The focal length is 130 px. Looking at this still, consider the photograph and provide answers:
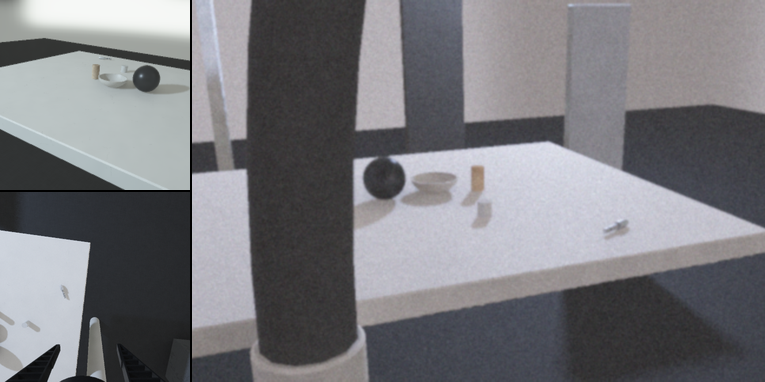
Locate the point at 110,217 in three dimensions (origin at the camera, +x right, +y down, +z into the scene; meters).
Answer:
(0.131, -0.600, 1.087)

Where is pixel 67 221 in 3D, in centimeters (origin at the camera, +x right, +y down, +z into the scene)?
(-23.2, -55.4, 108.9)

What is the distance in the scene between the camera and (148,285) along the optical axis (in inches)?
46.30

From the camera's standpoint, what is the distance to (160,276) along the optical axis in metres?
1.165

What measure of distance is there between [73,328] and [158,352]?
1.182 meters

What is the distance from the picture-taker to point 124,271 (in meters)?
1.154

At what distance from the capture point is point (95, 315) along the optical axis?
1.211 m

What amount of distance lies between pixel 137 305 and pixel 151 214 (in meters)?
0.813

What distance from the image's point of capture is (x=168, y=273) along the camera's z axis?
45.79 inches

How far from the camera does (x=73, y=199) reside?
106.4cm

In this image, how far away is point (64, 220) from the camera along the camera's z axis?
1086mm

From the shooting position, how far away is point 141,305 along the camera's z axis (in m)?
1.204

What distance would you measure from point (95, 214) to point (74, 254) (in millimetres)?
810

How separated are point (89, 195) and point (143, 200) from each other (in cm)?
45.9

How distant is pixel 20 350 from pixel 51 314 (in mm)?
191

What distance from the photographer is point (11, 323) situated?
487 mm

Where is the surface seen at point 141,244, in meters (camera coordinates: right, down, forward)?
(0.419, -0.377, 1.123)
